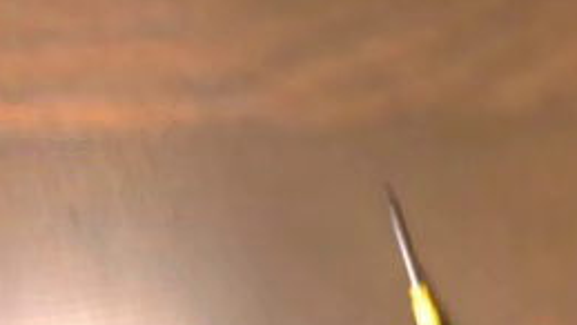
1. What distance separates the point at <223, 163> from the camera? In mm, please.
365
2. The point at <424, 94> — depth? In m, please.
0.372
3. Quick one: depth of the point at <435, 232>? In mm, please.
371
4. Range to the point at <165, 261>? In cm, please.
36.2
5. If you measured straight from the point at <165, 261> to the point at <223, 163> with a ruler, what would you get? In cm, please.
5.7
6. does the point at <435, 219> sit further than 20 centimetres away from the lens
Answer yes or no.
Yes.
